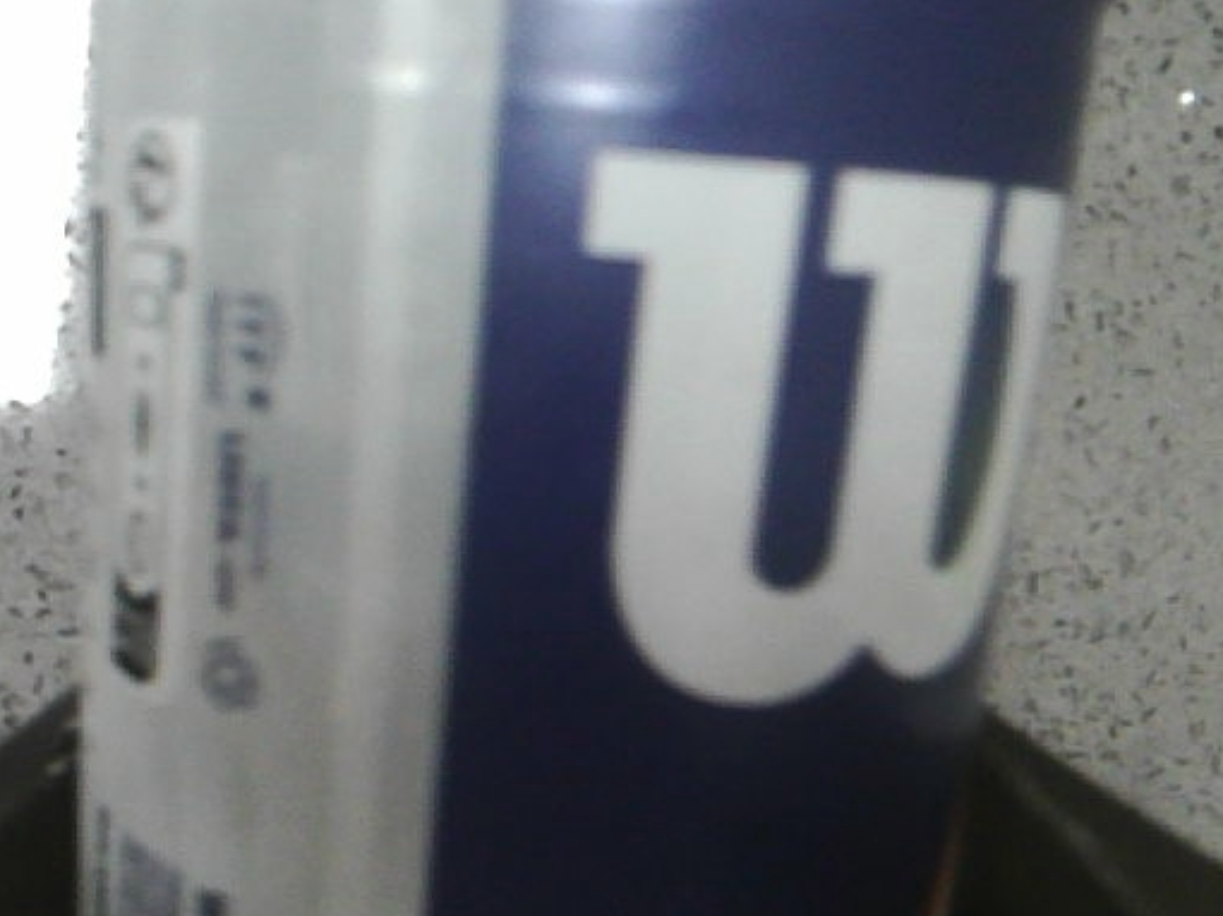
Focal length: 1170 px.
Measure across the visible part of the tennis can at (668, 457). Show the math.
True span ≈ 6.1 cm
Endpoints: (94, 457), (1022, 457)
Span in pixels = 1022 - 94 = 928 px
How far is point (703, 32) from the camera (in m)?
0.06
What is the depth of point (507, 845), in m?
0.07
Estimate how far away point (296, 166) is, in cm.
6.5
